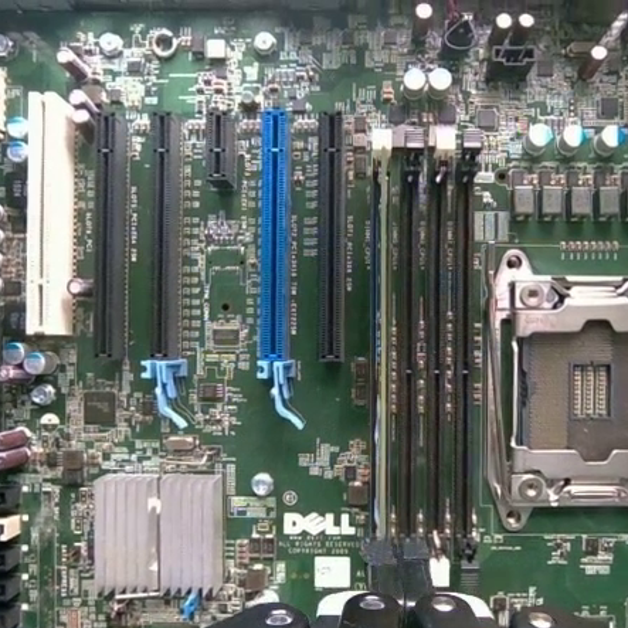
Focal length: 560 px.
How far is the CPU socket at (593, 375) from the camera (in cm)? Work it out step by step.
Actual size ≈ 8.4 cm
Edges: (593, 277), (593, 505)
Size in pixels = 505 − 277 = 228 px
Distance from the camera = focal length × actual size ÷ size in pixels = 560 × 8.4 ÷ 228 = 20.6 cm
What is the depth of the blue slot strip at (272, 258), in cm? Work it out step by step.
Actual size ≈ 11.0 cm
Edges: (264, 111), (281, 415)
Size in pixels = √((281 − 264)² + (415 − 111)²) = 304 px
Distance from the camera = focal length × actual size ÷ size in pixels = 560 × 11.0 ÷ 304 = 20.3 cm
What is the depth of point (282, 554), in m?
0.211
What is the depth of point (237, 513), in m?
0.210
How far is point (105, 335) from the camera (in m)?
0.203
